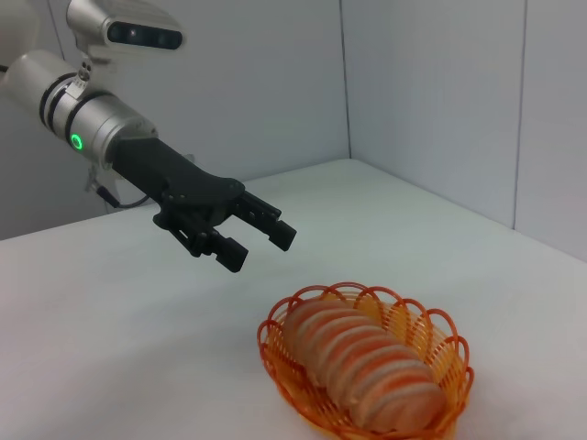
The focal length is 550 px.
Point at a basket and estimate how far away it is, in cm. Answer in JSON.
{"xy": [413, 327], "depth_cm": 41.9}
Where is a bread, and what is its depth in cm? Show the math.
Position in the image: (373, 378)
Opposite edges: (331, 397), (391, 335)
Apparent span = √((391 − 331)² + (397 − 335)²) = 86 px
Actual span ≈ 5.9 cm
Distance = focal length × actual span ÷ apparent span = 550 × 5.9 ÷ 86 = 37.7 cm
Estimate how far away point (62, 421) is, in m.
0.419
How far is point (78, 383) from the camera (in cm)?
46.1
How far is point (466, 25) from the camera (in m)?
0.622
